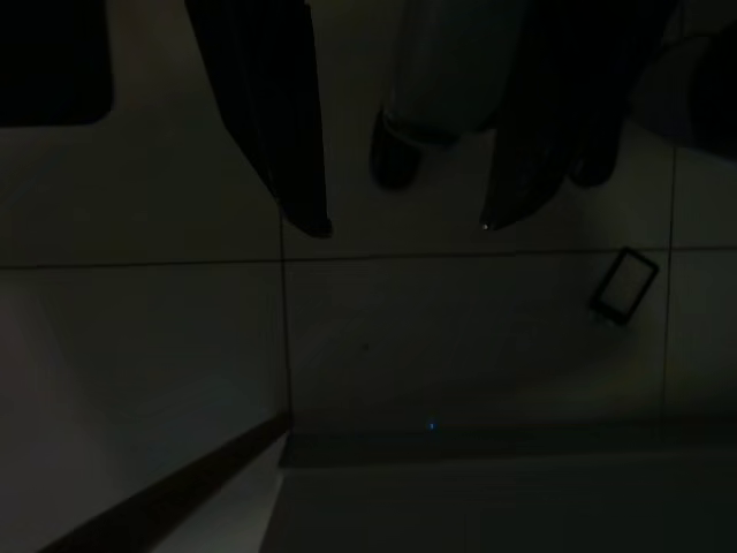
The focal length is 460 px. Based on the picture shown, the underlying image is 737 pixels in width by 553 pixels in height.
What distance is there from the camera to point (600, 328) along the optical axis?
703 millimetres

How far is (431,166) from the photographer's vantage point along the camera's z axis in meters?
0.667

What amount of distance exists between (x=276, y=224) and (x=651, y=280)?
57.8 centimetres

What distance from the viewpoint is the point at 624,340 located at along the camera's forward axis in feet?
2.316

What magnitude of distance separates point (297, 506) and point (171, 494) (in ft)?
0.621

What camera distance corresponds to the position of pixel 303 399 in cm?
71.3

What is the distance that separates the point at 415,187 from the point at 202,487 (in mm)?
473

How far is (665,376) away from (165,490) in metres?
0.722

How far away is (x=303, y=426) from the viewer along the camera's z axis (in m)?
0.717

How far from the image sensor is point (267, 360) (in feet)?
2.314

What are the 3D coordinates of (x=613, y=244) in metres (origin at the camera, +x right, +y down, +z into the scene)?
(0.369, -0.060, 0.688)

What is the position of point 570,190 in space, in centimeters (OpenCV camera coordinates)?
(29.9, -14.0, 67.8)

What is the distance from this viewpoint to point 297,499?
56.3 cm

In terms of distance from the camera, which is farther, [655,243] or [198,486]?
[655,243]

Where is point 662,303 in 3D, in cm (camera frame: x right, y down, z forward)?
(45.3, 3.0, 70.0)

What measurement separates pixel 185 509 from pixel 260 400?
29.3 cm

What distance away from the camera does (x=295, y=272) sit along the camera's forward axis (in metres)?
0.690

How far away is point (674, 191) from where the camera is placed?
681 millimetres

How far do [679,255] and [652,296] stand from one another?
75 millimetres
